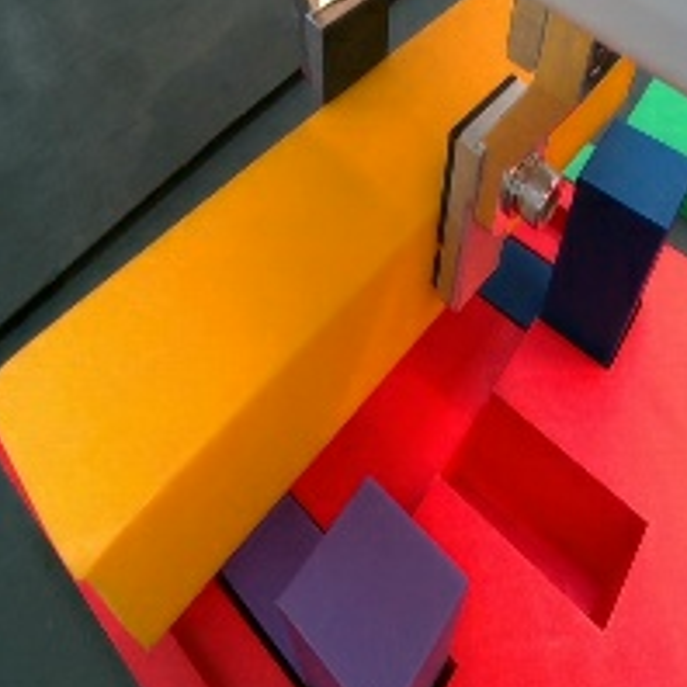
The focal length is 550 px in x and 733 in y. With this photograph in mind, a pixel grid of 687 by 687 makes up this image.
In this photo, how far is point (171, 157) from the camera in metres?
0.338

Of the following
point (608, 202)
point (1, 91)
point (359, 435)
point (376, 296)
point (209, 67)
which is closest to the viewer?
point (376, 296)

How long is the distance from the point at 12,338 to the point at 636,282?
30.0cm

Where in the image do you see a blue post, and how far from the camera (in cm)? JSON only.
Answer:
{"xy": [612, 241], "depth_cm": 17.5}

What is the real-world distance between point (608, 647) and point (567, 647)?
13 millimetres

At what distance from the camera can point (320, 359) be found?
10.9cm

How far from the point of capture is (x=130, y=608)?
3.83 inches

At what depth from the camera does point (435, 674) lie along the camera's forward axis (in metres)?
0.147

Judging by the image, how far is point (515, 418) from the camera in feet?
0.655

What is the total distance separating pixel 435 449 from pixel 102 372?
0.134m

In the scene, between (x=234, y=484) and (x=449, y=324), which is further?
(x=449, y=324)

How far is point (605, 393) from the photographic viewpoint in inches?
7.83

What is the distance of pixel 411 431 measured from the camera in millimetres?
208

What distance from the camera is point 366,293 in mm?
112

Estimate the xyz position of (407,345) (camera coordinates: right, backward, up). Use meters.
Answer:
(0.017, -0.140, 0.000)

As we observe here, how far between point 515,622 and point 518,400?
0.199 ft

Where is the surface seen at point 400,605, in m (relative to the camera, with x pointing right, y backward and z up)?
(0.012, -0.116, -0.042)

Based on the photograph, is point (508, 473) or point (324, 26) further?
point (508, 473)
